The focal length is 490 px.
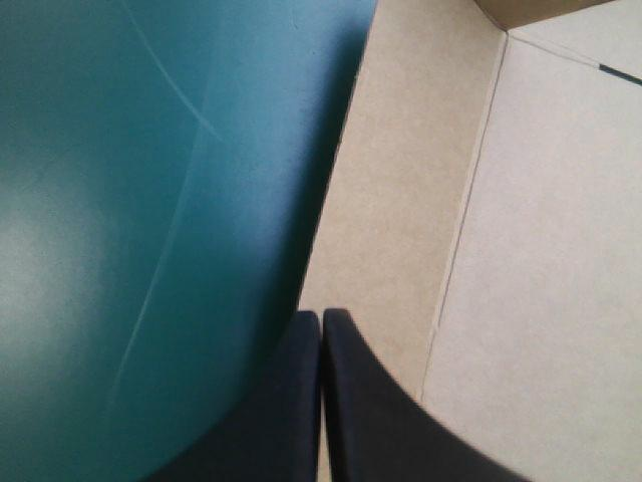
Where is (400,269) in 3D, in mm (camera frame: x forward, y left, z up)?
(258, -43, -28)

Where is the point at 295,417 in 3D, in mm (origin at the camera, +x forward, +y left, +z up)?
(74, 3, -30)

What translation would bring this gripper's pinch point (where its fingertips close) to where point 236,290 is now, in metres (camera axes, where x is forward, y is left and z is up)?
(0.131, 0.043, -0.006)

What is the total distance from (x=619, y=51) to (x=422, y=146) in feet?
0.483

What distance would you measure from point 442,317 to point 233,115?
15.7 centimetres

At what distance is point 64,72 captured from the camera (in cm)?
23.9

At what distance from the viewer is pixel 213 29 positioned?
0.841 feet

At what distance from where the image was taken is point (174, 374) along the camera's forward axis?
0.800ft

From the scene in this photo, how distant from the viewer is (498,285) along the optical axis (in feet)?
0.924

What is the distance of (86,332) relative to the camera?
0.236 meters

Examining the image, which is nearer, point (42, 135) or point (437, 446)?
point (437, 446)

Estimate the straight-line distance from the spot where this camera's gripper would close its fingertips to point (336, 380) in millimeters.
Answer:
34

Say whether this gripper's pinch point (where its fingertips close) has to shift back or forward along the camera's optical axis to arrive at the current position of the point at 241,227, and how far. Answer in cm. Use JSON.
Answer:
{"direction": "forward", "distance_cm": 13.4}

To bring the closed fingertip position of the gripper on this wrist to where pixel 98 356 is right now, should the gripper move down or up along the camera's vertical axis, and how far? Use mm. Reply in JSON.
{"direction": "down", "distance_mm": 35}

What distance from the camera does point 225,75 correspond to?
0.257 metres

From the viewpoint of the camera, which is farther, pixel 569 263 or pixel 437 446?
pixel 569 263

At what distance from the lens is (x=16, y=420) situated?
0.229 meters

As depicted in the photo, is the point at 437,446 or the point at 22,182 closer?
the point at 437,446

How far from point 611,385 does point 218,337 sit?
22.9cm

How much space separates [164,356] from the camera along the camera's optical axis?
24.3 cm

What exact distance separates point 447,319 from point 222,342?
4.83 inches

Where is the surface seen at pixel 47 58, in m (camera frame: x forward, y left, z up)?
(0.237, 0.128, 0.075)

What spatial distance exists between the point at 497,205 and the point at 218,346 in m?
0.171

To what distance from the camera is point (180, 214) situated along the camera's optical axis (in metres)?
0.249

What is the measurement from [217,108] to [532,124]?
0.179 m
